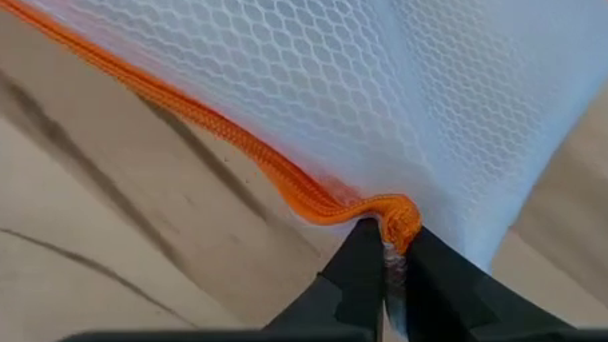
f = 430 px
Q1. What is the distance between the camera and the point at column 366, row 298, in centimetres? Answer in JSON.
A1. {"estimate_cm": 7}

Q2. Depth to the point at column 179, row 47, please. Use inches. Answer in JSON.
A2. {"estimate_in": 5}

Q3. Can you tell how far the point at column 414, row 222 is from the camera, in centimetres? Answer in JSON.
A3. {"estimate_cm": 10}

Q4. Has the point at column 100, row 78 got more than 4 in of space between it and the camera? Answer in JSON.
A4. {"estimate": true}

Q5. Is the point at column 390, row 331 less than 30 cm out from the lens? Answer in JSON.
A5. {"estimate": true}

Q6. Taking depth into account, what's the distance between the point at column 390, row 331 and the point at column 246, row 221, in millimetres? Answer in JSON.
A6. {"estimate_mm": 65}

